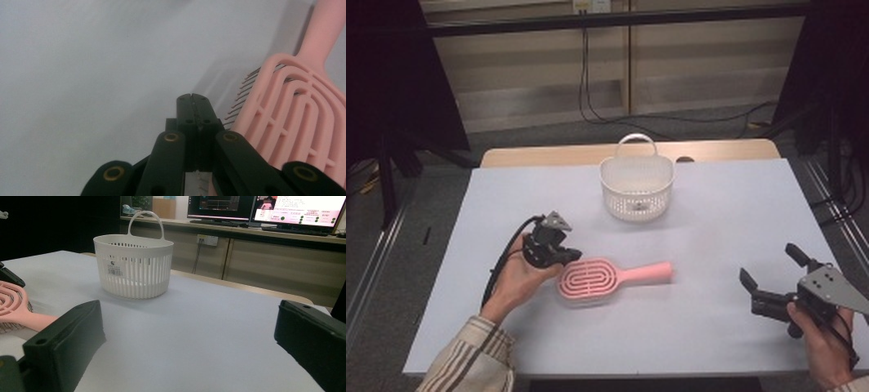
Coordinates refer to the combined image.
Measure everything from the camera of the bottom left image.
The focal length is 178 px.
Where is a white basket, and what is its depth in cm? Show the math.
Location: (133, 265)
Endpoints: (97, 262), (172, 249)
Apparent size = sqrt((172 - 97)^2 + (262 - 249)^2) = 76 px
Actual size: about 14.4 cm
Distance = focal length * actual size / apparent size = 178 * 14.4 / 76 = 33.7 cm
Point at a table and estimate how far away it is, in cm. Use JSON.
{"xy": [204, 331], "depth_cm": 26.5}
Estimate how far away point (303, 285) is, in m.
1.340
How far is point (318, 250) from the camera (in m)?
1.214
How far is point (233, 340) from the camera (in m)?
0.249
